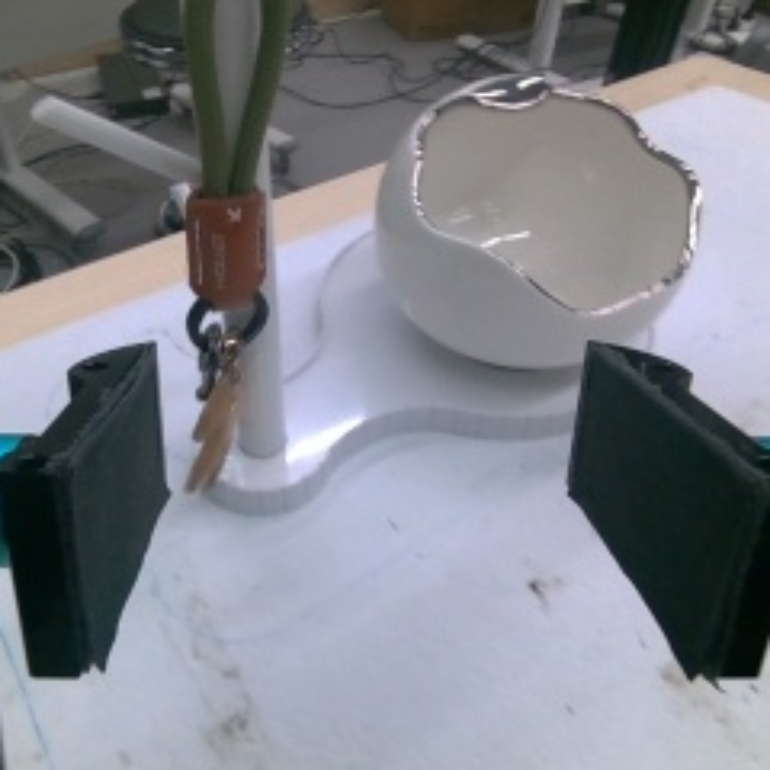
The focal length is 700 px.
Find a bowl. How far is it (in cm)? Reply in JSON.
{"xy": [537, 213], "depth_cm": 34.8}
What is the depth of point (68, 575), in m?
0.075
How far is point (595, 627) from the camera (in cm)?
24.5
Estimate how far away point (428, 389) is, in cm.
31.2
